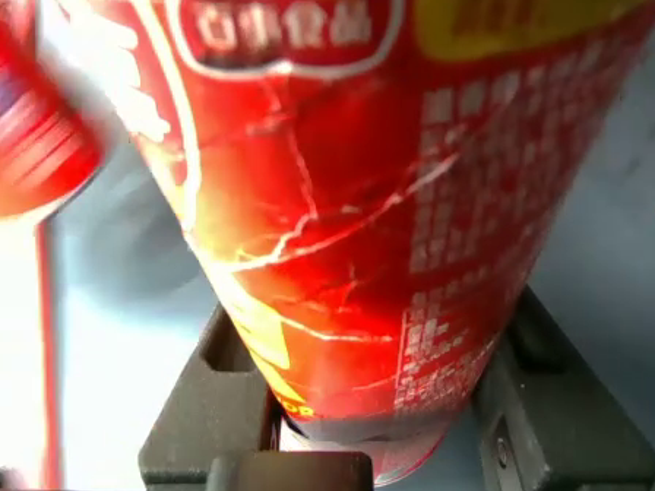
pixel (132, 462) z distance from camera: 0.202 m
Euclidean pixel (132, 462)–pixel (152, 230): 0.119 m
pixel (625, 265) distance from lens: 0.245 m
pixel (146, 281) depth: 0.248 m
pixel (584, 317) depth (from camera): 0.232 m
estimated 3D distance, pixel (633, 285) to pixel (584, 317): 0.034 m
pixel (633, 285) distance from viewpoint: 0.240 m
